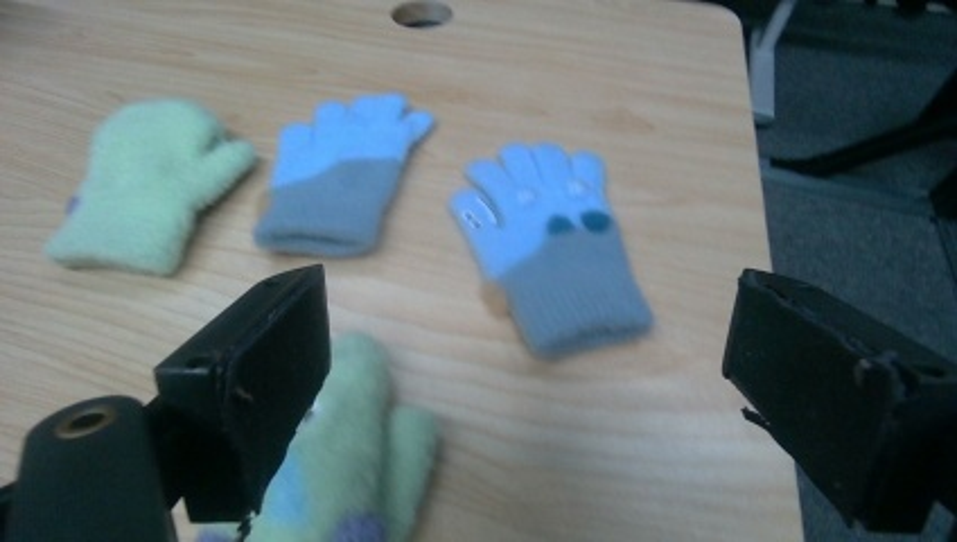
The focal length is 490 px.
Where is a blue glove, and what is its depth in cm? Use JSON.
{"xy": [533, 213], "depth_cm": 24.7}
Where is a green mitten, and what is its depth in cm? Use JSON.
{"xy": [168, 163], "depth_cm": 24.9}
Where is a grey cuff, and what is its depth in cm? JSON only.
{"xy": [321, 220], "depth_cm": 22.9}
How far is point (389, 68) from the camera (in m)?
0.345
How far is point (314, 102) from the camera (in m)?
0.319
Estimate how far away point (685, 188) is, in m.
0.273
